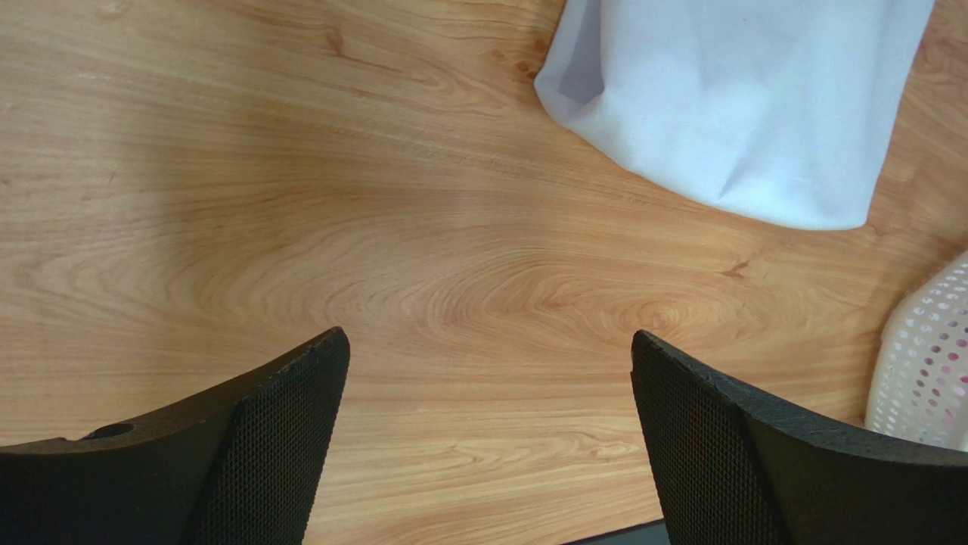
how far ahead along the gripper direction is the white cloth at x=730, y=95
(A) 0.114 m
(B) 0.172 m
(A) 0.114 m
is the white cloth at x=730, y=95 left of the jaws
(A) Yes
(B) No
(B) No
